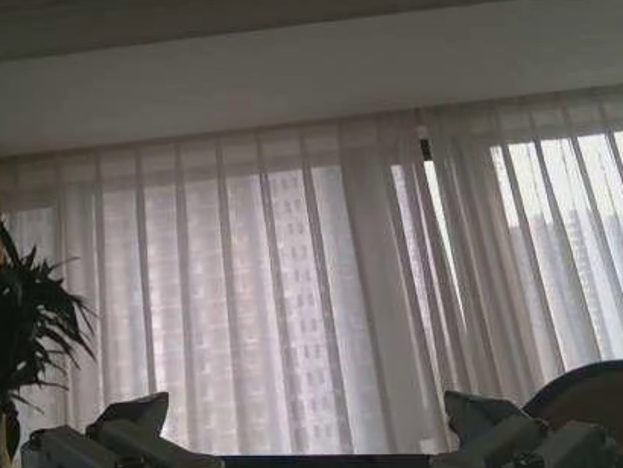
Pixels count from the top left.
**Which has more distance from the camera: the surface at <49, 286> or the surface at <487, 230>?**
the surface at <487, 230>

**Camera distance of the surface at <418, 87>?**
8.2 feet

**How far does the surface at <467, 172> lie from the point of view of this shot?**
9.2 feet

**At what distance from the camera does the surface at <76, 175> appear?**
8.9 feet

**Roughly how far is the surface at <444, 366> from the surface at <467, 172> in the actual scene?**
3.0 feet

